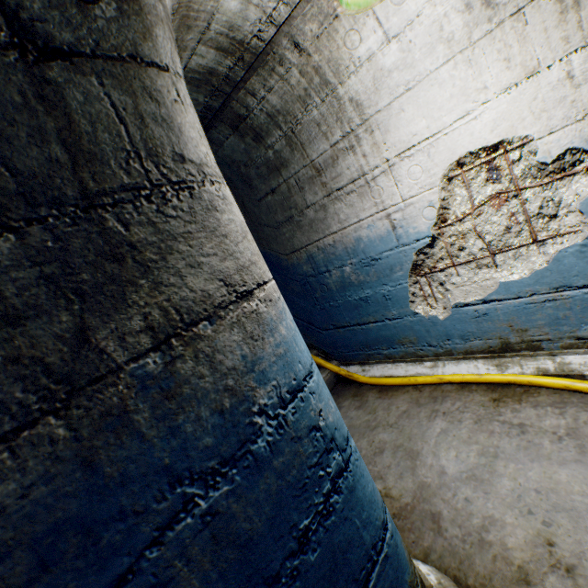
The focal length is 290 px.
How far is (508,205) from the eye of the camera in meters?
1.95

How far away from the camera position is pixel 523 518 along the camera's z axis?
143 cm

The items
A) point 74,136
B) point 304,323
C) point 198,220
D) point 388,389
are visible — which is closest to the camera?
point 74,136

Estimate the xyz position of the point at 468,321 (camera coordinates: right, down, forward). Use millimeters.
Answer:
(1431, 223, 2416)

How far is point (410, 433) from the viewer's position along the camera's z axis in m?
2.25

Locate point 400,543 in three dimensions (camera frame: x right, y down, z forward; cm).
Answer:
(41, 96, 113)

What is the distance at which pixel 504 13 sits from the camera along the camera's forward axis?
1.60m

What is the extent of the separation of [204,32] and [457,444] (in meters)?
3.12

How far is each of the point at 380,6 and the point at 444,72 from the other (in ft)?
1.79

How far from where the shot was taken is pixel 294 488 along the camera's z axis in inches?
32.5

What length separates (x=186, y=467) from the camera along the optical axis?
2.13ft

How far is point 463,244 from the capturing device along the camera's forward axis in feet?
7.23

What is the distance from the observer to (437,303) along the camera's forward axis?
8.23ft

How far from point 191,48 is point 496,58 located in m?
1.85

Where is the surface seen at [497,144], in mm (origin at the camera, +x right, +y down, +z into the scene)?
(1284, -942, 1854)

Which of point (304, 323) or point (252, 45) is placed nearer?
point (252, 45)

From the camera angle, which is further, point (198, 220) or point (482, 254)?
point (482, 254)

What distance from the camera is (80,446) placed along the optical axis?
0.54 metres

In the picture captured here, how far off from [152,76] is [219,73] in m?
1.75

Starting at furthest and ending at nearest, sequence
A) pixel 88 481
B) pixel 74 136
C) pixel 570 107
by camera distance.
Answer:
pixel 570 107, pixel 74 136, pixel 88 481

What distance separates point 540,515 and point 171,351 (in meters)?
1.89

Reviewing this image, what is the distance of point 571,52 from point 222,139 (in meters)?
2.49
